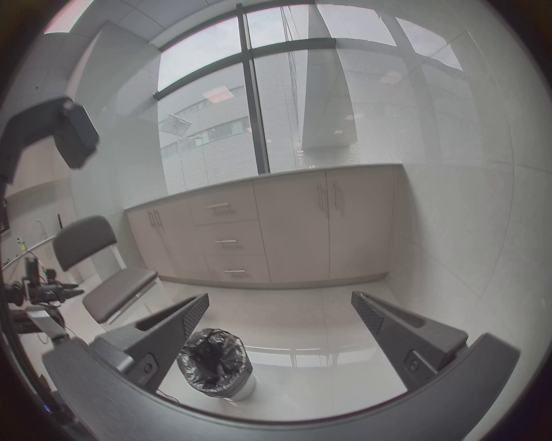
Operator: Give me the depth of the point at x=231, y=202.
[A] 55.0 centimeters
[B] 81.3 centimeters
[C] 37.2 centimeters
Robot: [B] 81.3 centimeters
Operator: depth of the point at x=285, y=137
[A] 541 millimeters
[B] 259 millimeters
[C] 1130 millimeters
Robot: [C] 1130 millimeters
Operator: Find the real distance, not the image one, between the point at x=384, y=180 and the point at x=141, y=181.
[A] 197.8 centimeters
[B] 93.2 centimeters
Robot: [A] 197.8 centimeters
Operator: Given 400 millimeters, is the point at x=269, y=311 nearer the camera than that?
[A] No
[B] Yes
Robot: [A] No
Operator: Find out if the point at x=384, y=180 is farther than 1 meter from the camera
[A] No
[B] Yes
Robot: [A] No
